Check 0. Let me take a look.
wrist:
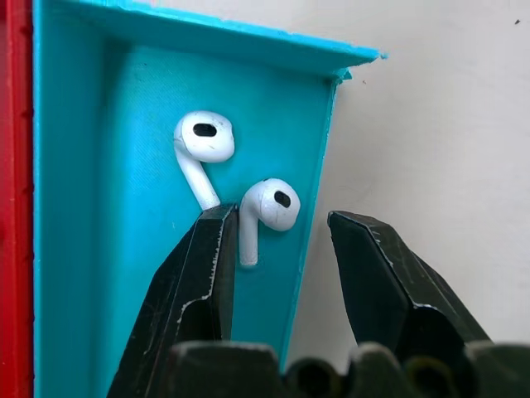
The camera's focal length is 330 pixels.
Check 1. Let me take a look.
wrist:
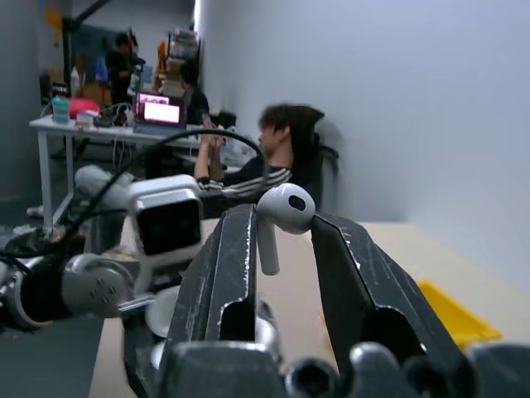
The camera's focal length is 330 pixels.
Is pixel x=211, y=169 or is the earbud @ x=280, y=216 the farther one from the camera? pixel x=211, y=169
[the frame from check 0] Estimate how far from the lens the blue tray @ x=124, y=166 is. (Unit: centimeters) 10.4
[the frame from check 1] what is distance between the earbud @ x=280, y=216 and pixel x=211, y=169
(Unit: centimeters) 108.7
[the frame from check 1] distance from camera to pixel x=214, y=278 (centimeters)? 6.3
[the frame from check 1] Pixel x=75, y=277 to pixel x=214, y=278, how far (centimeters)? 26.4
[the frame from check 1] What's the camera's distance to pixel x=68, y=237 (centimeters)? 27.6
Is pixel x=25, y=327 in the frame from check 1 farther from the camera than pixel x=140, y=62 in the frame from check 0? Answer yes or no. Yes.
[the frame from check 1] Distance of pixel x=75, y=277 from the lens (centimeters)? 27.5
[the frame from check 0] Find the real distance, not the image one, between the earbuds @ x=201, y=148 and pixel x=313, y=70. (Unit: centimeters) 4.0
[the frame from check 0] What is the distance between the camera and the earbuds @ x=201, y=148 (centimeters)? 9.4
